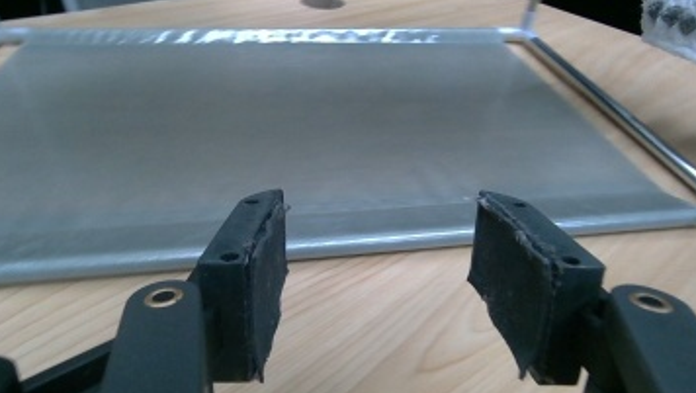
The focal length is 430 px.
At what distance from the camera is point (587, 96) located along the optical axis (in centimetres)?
35.3

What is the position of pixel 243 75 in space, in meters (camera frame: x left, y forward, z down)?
(0.084, 0.337, -0.097)

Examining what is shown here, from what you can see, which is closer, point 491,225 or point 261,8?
point 491,225

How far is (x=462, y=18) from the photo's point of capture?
18.76 inches

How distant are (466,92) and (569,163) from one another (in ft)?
0.333

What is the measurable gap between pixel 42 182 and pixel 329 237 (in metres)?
0.160

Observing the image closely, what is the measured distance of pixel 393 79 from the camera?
1.149 ft

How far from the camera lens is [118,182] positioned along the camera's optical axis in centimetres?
23.1

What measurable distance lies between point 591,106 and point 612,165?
8.2cm

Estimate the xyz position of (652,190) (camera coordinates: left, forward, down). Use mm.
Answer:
(-187, 262, -4)

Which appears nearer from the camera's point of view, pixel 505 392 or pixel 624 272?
pixel 505 392

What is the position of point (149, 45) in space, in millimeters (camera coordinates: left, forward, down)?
(173, 367, -131)

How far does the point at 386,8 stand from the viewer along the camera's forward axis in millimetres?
486

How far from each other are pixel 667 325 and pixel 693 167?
279 millimetres

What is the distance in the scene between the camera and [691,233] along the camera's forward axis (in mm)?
237

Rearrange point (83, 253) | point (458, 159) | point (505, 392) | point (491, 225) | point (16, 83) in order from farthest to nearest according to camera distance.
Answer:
point (16, 83), point (458, 159), point (83, 253), point (505, 392), point (491, 225)

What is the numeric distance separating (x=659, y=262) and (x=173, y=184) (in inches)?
10.22

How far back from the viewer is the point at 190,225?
21.1 cm

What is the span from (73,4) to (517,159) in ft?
5.189

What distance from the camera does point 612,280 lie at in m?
0.206

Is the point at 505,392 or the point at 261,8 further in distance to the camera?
the point at 261,8

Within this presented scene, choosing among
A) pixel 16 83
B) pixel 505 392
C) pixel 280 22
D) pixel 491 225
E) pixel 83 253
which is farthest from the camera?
pixel 280 22

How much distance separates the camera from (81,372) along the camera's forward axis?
0.063 metres
